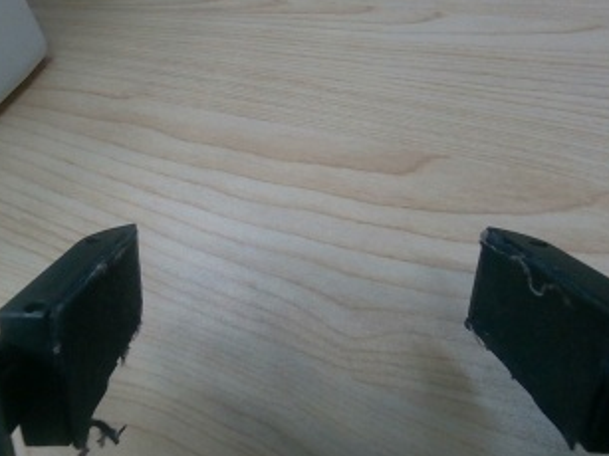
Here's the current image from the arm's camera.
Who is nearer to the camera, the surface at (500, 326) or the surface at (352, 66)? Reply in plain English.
Pretty sure it's the surface at (500, 326).
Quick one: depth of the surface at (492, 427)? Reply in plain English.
10.4 cm or so.
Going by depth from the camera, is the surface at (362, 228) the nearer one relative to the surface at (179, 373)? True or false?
False
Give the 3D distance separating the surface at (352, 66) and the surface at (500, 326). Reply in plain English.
Best guess: 13.8 cm.
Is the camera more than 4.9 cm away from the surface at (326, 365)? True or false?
True
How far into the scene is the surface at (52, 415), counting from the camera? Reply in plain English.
About 6.4 cm.
